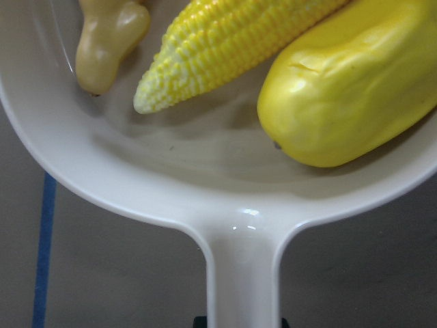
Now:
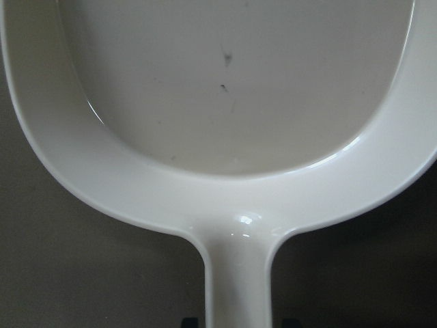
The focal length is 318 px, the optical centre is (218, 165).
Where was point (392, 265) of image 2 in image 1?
out of view
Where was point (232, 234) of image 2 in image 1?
moved
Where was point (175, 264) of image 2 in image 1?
out of view
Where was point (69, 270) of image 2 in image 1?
out of view
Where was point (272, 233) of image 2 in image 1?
moved
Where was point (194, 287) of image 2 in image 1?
out of view
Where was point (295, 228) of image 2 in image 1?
moved
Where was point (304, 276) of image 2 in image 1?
out of view
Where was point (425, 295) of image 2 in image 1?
out of view
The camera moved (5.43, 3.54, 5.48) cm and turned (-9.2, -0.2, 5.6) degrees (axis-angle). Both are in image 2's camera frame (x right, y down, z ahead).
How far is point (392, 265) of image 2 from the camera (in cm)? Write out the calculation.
In image 1: out of view, so can't triangulate
Estimated depth ≈ 20.3 cm
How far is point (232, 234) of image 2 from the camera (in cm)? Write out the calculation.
In image 1: it moved, so can't triangulate
Estimated depth ≈ 15.4 cm
